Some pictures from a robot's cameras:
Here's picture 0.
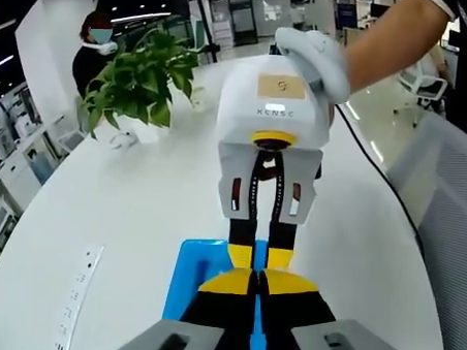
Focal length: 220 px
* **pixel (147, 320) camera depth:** 0.25 meters.
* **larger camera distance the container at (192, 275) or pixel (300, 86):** The container at (192, 275).
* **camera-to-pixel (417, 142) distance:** 0.29 meters.
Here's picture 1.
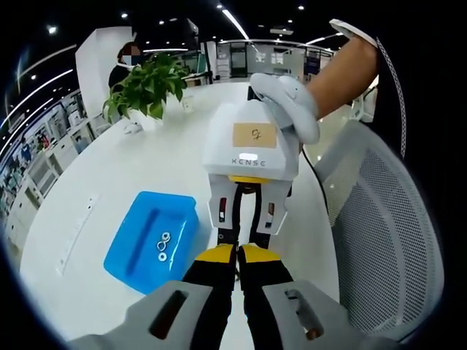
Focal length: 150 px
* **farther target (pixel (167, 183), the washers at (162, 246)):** Pixel (167, 183).
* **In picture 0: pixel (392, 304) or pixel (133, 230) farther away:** Pixel (133, 230).
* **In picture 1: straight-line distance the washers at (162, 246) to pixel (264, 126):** 0.25 meters.
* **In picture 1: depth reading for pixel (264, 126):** 0.09 meters.
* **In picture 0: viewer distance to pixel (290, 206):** 0.17 meters.
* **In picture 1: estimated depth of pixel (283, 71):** 4.74 meters.
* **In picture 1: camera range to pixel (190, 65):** 4.64 meters.
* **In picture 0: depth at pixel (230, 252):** 0.17 meters.
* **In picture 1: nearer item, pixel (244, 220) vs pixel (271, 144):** Pixel (271, 144).
